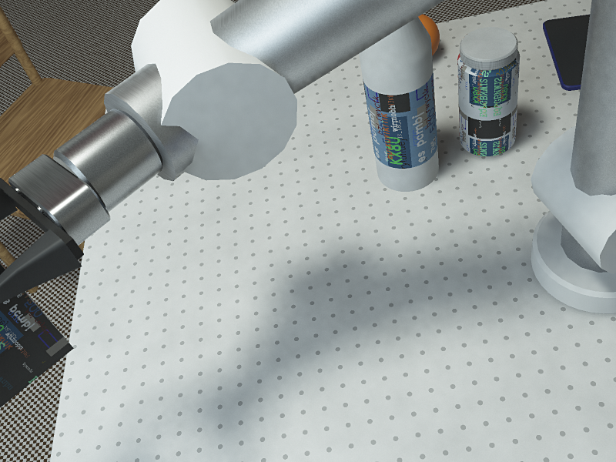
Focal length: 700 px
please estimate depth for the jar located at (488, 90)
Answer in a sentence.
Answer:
The distance from the camera to the jar located at (488, 90) comes out to 77.1 centimetres.
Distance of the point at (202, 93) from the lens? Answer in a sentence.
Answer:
As far as I can tell, the point at (202, 93) is 46.2 centimetres from the camera.
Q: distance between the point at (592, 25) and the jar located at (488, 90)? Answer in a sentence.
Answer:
The jar located at (488, 90) lies at a distance from the point at (592, 25) of about 26.2 centimetres.
